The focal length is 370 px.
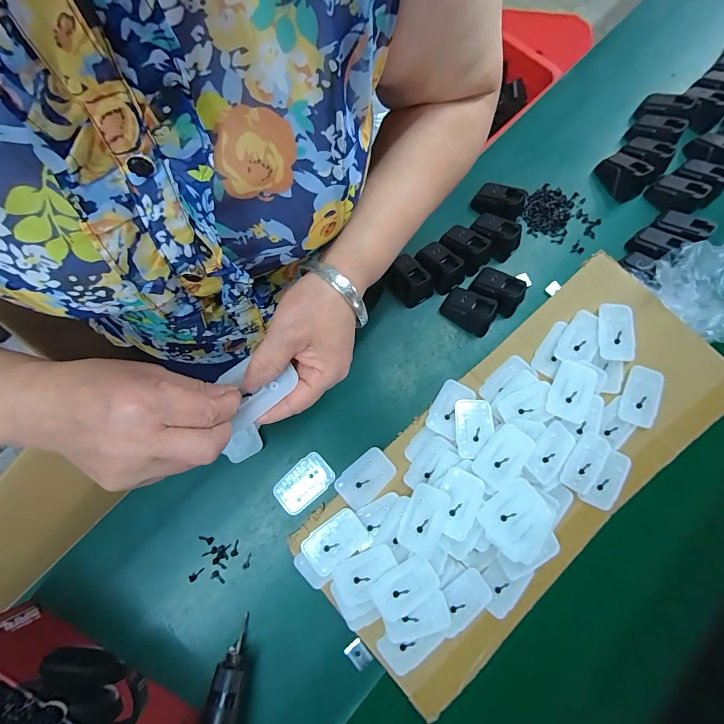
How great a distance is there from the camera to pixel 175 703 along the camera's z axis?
0.389 meters

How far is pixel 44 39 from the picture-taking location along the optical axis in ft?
0.433

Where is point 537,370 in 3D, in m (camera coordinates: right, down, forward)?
(0.217, 0.010, 0.461)

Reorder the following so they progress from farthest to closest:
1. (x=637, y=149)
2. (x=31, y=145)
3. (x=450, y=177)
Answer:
1. (x=637, y=149)
2. (x=450, y=177)
3. (x=31, y=145)

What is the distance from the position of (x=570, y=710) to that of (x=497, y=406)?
1.123 feet

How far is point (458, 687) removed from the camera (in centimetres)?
39.2

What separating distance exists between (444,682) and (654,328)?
46.7 centimetres

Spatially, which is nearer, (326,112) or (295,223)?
(326,112)

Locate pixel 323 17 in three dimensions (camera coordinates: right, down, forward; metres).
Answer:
(-0.017, -0.150, 0.162)

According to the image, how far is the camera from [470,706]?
419 mm

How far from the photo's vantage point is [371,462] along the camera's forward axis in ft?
1.482

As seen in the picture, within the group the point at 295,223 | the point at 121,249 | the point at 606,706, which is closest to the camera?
the point at 121,249

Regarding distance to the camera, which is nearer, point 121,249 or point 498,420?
point 121,249

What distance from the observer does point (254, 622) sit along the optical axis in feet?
1.369

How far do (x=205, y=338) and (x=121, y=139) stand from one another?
0.179 metres

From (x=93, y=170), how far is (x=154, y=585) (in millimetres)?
444

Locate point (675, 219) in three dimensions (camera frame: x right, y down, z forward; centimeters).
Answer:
(42.8, -19.5, 50.9)

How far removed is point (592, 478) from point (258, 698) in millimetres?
439

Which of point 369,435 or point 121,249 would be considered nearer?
point 121,249

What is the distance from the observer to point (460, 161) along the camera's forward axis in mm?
288

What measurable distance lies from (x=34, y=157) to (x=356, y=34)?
0.156 meters

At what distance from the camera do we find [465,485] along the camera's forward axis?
1.363ft

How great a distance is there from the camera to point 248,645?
411 millimetres
